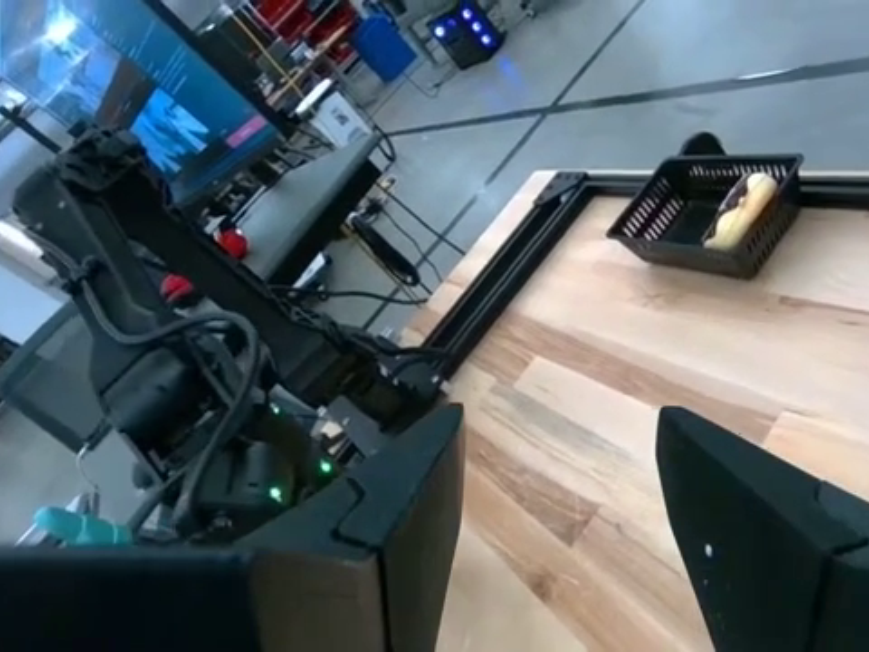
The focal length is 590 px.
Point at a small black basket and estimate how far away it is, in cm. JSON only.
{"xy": [661, 227], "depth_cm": 61.6}
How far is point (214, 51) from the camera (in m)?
0.788
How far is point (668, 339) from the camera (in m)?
0.530
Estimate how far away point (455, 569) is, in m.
0.514
